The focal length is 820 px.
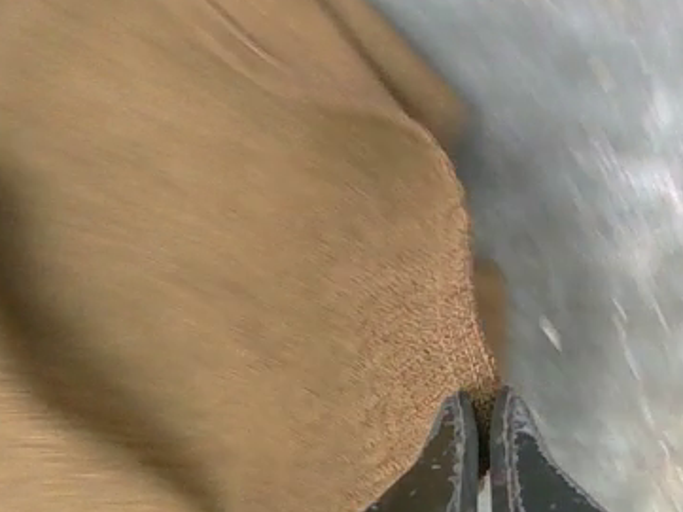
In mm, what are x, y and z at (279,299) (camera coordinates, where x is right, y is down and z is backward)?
(-16, 12, -230)

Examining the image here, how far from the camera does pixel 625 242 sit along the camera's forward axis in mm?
220

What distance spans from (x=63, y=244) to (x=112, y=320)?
0.025 meters

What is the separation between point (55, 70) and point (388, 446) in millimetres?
143

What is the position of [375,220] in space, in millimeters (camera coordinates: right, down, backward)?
(10, -9, -217)

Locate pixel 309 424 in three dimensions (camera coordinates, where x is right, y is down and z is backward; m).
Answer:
(-0.008, 0.045, -0.221)

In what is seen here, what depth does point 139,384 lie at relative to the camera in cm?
23.7

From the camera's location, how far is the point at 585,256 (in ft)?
0.732

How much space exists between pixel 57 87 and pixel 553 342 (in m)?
0.157

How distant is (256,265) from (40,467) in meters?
0.078

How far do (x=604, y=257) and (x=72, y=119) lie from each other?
0.505 ft

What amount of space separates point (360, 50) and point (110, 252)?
89 mm

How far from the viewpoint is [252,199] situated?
23.5 centimetres

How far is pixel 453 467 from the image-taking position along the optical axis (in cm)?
10.4

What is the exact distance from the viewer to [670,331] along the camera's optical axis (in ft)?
0.703

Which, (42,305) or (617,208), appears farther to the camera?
(42,305)

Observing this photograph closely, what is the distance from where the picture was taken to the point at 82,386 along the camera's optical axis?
0.238 meters

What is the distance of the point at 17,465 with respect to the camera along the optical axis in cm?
23.3

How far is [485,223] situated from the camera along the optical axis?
0.232 m

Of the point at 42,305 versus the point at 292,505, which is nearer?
the point at 292,505
